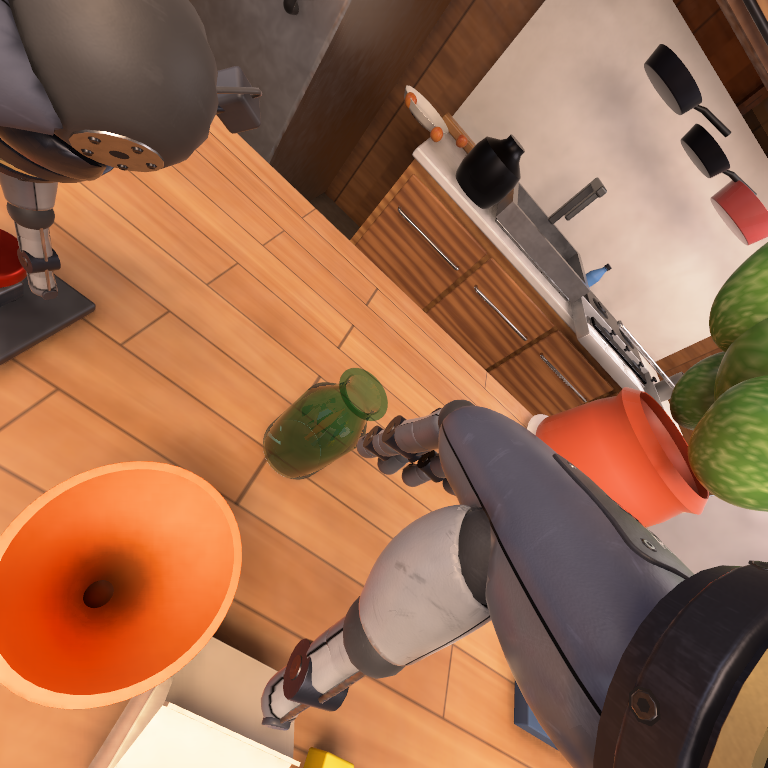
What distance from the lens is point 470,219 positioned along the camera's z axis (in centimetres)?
162.9

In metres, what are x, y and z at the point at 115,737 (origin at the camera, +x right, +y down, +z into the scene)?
(-0.171, 0.225, 0.239)

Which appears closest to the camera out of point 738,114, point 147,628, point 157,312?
point 147,628

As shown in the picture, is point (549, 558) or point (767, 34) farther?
point (767, 34)

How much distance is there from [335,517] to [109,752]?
0.247 meters

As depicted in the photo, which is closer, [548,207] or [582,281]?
[582,281]

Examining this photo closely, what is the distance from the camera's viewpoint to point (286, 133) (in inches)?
51.41

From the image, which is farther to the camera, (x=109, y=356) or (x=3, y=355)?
(x=109, y=356)

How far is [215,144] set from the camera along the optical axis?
627 millimetres

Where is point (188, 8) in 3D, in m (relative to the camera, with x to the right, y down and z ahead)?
(-0.071, -0.137, 0.137)

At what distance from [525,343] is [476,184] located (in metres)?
0.785

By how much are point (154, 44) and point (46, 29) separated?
1.13 inches

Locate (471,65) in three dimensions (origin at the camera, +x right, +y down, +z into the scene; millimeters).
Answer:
(459, -1670, 1969)

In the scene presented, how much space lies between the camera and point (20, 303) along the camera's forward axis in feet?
1.082

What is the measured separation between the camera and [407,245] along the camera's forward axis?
1.753 meters

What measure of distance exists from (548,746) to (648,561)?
60.5 cm

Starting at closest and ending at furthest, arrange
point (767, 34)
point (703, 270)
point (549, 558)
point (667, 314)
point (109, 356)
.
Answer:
point (549, 558)
point (109, 356)
point (767, 34)
point (703, 270)
point (667, 314)

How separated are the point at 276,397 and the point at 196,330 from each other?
0.394ft

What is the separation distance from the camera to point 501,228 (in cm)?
170.4

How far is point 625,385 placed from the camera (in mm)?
1679

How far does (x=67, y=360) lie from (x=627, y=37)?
2.435 m

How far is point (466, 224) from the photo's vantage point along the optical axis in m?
1.646

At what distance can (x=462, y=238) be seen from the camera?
166.4cm
